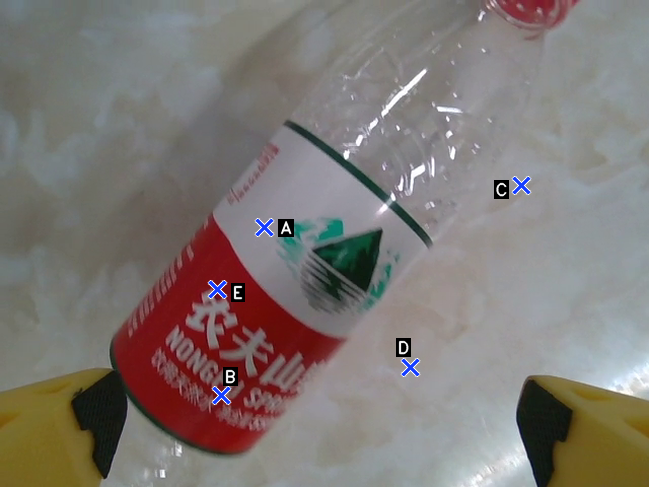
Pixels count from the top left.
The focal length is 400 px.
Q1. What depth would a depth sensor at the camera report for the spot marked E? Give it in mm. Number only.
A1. 109

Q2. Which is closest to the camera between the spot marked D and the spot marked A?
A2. spot marked A

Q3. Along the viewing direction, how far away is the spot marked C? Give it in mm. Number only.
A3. 160

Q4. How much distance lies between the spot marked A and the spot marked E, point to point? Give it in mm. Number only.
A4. 22

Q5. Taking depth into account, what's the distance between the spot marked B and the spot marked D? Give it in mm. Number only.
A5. 86

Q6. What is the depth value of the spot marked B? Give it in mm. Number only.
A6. 112

